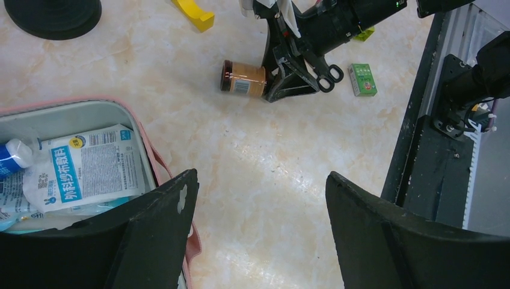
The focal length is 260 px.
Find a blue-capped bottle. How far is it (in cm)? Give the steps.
Position in the image: (12, 153)
Edges: (6, 142), (18, 170)
Size in pixels = √((18 - 6)² + (170 - 142)²) = 30 px
Physical size ≈ 2.8 cm
Depth = focal length × physical size / size in pixels = 260 × 2.8 / 30 = 24.3 cm
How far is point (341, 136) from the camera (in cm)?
43.1
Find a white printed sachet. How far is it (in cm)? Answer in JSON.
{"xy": [91, 166], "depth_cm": 28.3}
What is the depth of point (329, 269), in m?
0.362
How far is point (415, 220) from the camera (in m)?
0.081
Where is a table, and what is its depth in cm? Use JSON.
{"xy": [264, 144], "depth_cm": 39.0}
